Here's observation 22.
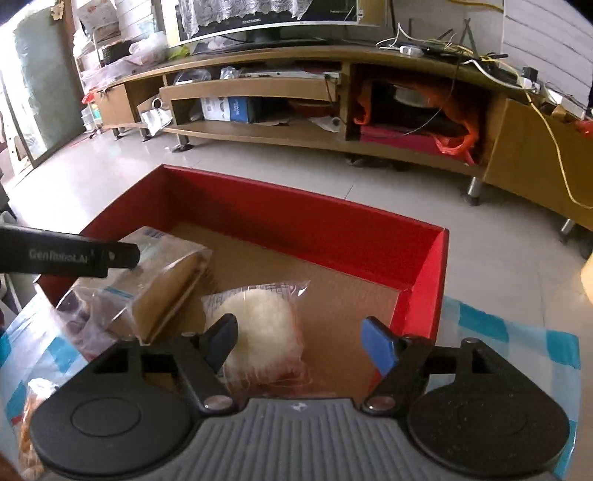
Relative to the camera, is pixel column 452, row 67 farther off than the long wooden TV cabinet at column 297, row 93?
no
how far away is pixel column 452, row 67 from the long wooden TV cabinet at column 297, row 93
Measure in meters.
0.407 metres
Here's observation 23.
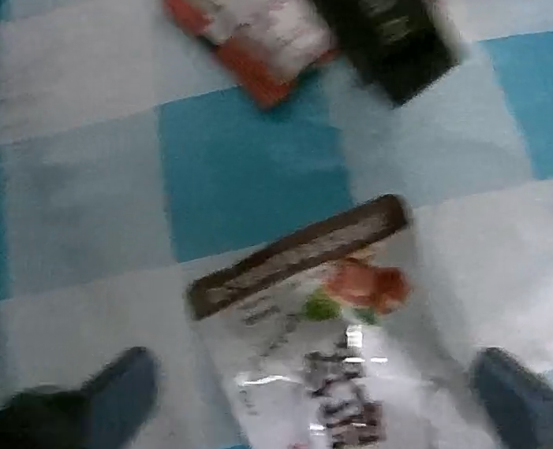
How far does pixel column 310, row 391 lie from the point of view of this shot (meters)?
0.151 metres
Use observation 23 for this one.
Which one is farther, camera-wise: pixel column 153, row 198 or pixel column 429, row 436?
pixel column 153, row 198
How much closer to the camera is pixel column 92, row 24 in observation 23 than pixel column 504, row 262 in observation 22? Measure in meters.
0.374 metres
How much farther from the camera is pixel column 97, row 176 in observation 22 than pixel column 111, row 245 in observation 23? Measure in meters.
0.900 metres
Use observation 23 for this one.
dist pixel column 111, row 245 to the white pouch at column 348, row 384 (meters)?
0.079 metres
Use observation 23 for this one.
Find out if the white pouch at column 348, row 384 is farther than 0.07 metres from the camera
yes
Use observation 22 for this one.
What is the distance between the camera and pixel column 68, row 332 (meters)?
0.156 metres
